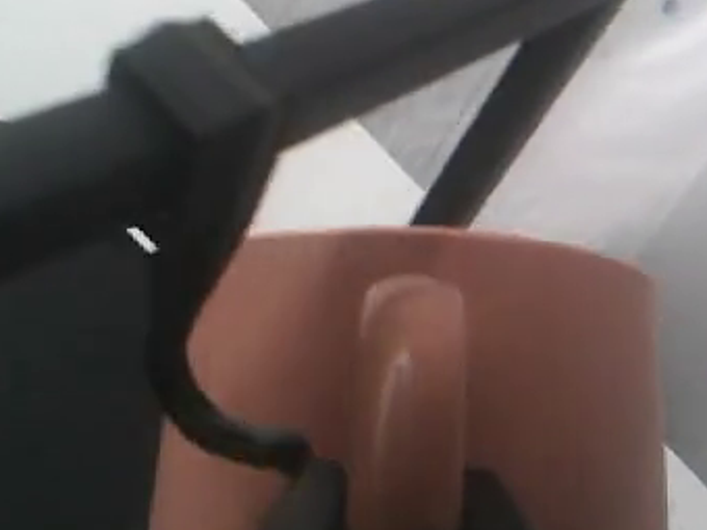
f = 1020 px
**Need depth of the surface at (300,514) from the camera. Answer in m. Just the number.**
0.103

**Of the surface at (626,237) and the surface at (402,11), which one is farther from the camera?**
surface at (626,237)

**What's the length of the vector from the surface at (127,119) to the surface at (67,34) in m? Just the number.**
0.559

